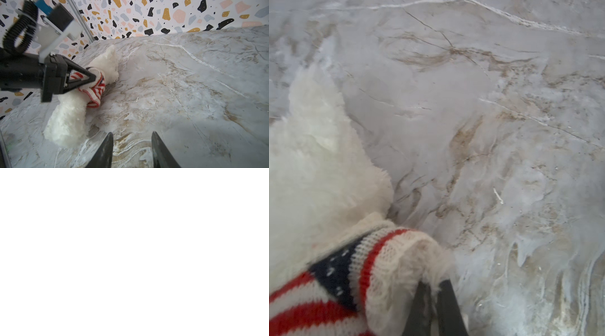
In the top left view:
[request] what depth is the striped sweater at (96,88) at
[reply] 10.4 in.
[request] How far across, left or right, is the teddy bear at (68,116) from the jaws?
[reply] 5.7 in left.
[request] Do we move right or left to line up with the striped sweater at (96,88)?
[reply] Left.
